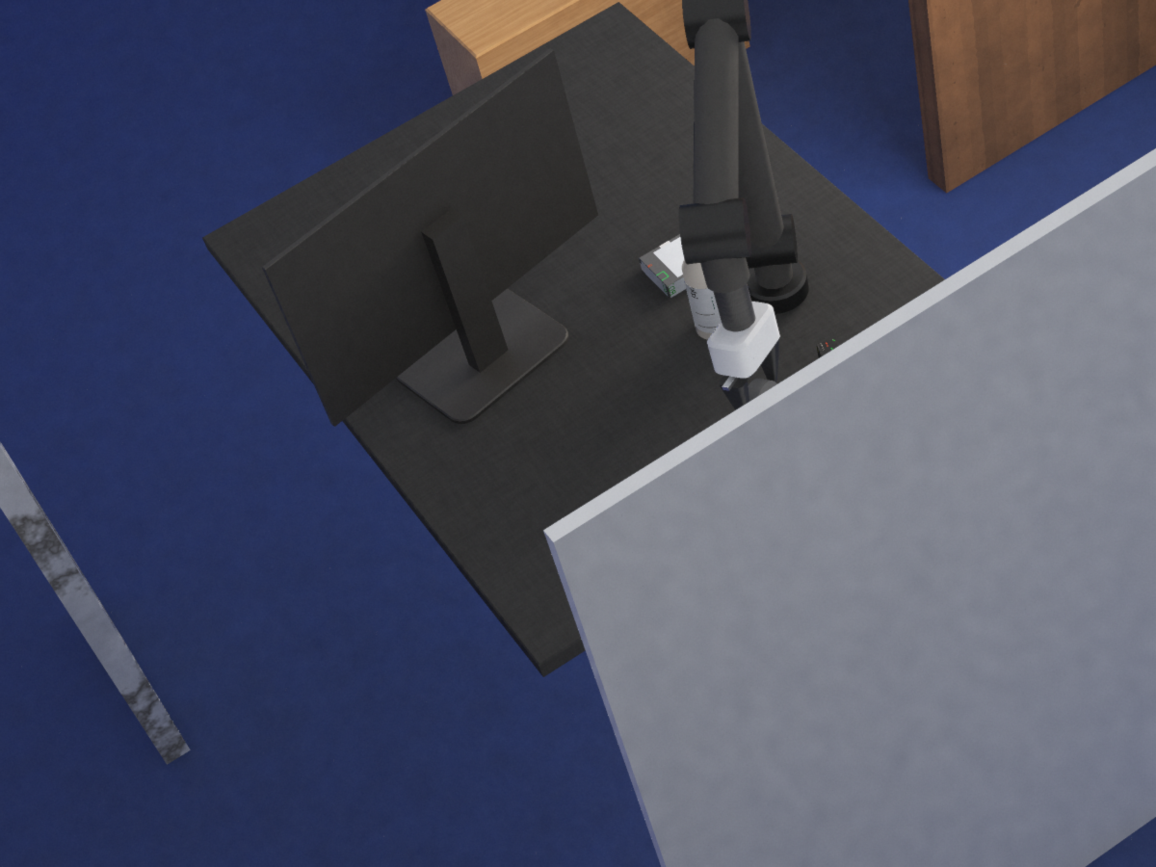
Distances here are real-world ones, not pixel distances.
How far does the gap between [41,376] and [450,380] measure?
5.561 feet

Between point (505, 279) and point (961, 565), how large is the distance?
0.822 m

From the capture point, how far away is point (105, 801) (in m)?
3.804

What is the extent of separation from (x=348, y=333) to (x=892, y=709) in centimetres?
87.2

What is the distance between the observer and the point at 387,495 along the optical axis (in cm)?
412.7

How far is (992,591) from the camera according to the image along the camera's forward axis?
106.69 inches

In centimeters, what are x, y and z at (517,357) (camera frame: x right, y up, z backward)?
(-8.6, 10.8, -311.8)

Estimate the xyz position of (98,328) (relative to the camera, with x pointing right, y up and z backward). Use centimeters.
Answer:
(-100.8, 22.2, -459.3)

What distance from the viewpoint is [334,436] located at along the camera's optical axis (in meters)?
4.253

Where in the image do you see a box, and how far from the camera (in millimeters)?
(666,267), 3153 millimeters

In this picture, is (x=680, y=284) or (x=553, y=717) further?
(x=553, y=717)

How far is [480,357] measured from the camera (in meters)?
3.098

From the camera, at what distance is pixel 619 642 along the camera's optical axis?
2.352 m

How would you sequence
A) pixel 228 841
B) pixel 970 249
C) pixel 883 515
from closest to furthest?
pixel 883 515 < pixel 228 841 < pixel 970 249

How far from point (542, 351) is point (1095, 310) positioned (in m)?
0.912

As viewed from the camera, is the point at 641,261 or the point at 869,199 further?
the point at 869,199

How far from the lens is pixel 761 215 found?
9.635 feet

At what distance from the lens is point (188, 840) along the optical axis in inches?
146.28
